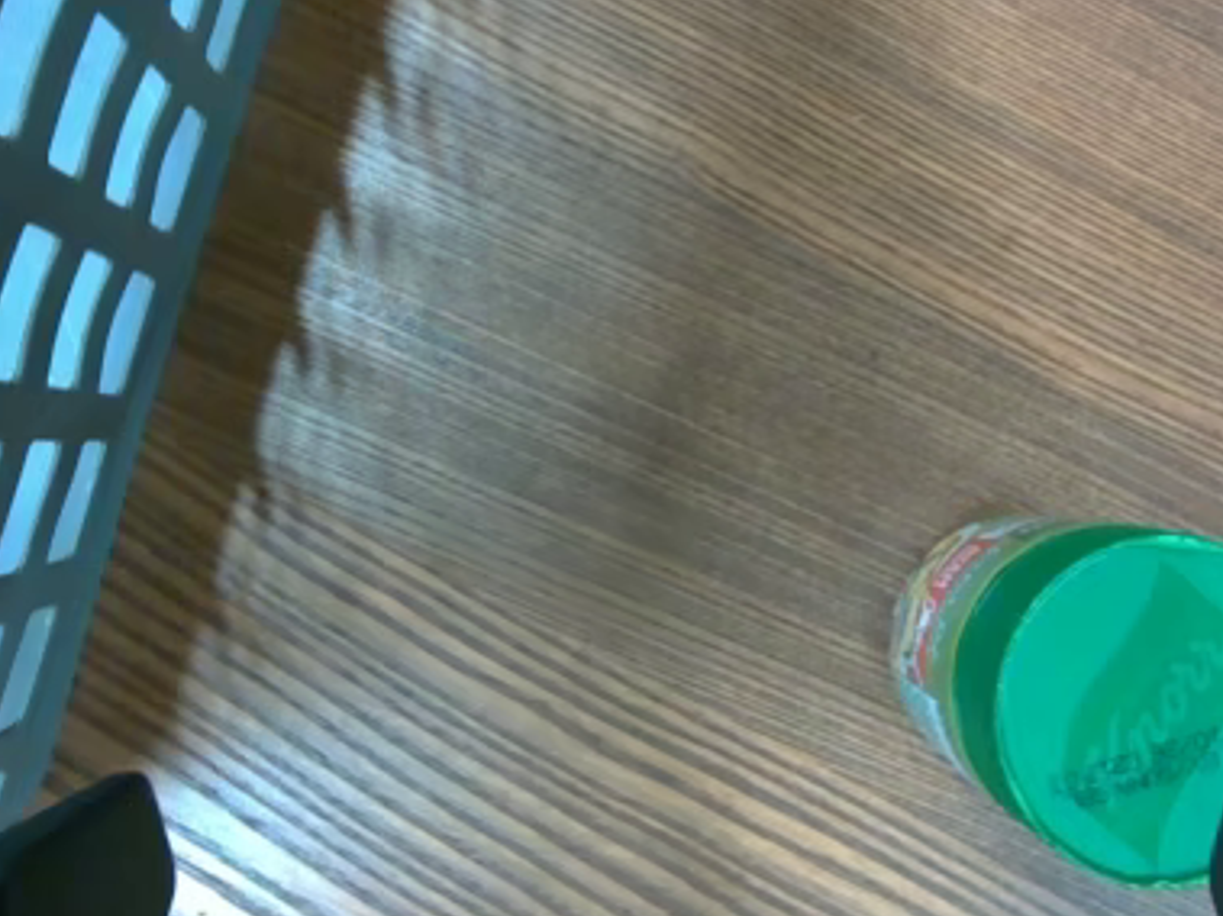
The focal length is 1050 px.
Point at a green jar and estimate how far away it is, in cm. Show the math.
Position in the image: (1114, 672)
Edges: (1014, 811), (1222, 543)
Apparent size = √((1222 - 1014)² + (811 - 543)²) = 339 px
Physical size ≈ 6.2 cm
Distance = focal length · physical size / apparent size = 1050 · 6.2 / 339 = 19.2 cm
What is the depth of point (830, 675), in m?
0.274
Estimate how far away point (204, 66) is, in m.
0.222
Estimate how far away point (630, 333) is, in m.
0.275
